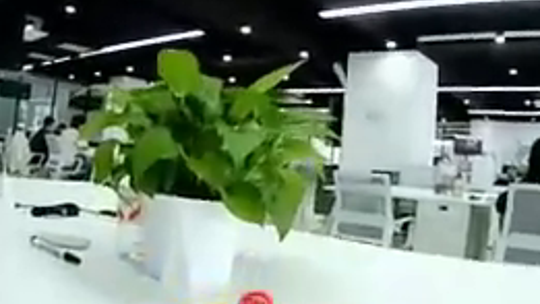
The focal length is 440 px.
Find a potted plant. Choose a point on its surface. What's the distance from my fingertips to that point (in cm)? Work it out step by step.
Where the fingertips would meet: at (273, 293), depth ≈ 12.8 cm
Potted plant: at (218, 154), depth ≈ 56.7 cm
Forward = object depth − fingertip depth = 56.7 − 12.8 = 43.9 cm
Right of the fingertips ≈ -3.7 cm
Down from the fingertips ≈ -0.5 cm
Total distance = √(forward² + right² + down²) = √(43.9² + (-3.7)² + (-0.5)²) = 44.1 cm
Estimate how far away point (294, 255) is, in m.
0.87
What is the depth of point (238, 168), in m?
0.57
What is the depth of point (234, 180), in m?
0.57
